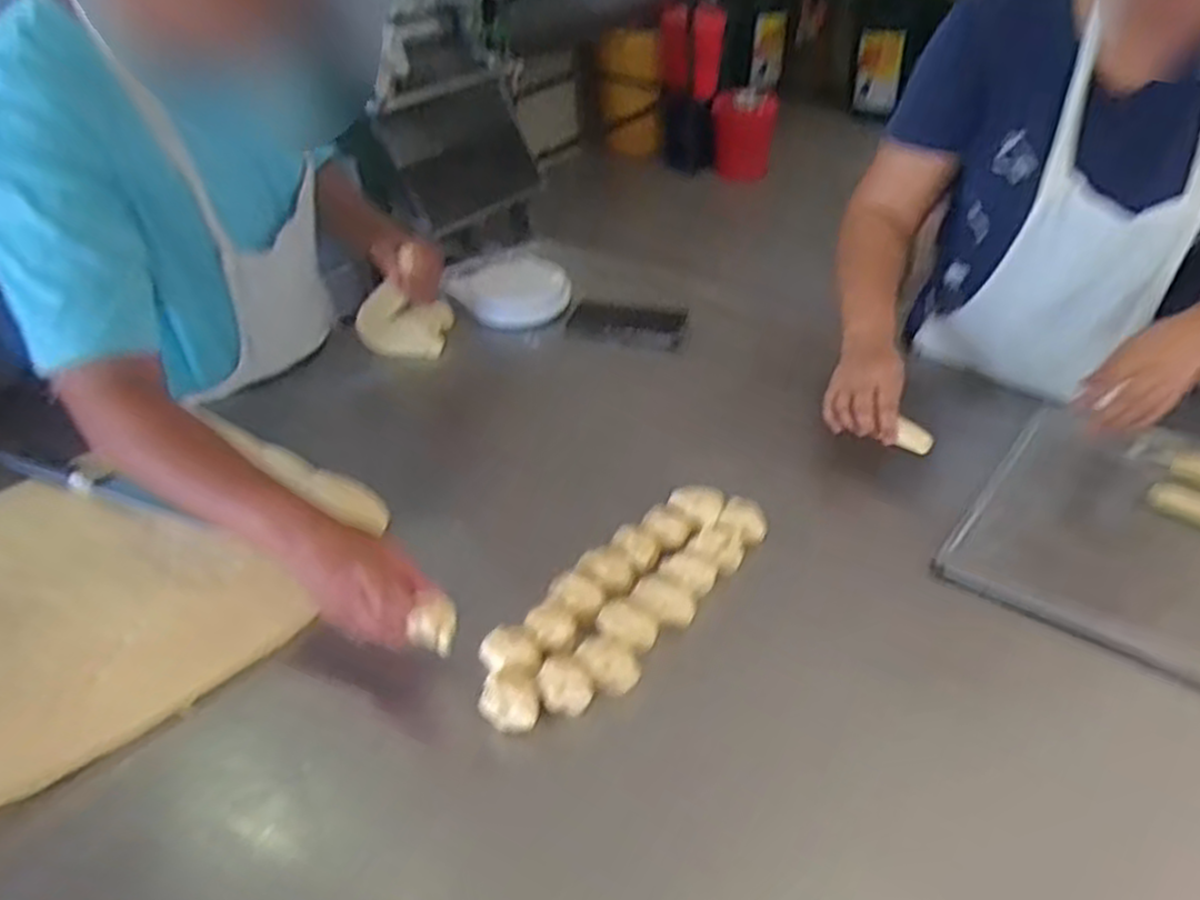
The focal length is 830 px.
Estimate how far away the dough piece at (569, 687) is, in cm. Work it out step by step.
Edge pixels: (565, 656), (565, 717)
Physical size ~ 5.2 cm
Size in pixels = 717 - 656 = 61 px
Distance = focal length * physical size / size in pixels = 830 * 5.2 / 61 = 70.8 cm
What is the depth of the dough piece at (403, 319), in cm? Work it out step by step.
Edge pixels: (358, 310), (446, 339)
Physical size ~ 12.6 cm
Size in pixels = sqrt((446 - 358)**2 + (339 - 310)**2) = 93 px
Distance = focal length * physical size / size in pixels = 830 * 12.6 / 93 = 112.5 cm
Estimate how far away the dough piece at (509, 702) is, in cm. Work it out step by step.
Edge pixels: (512, 670), (512, 735)
Physical size ~ 5.5 cm
Size in pixels = 735 - 670 = 65 px
Distance = focal length * physical size / size in pixels = 830 * 5.5 / 65 = 70.2 cm
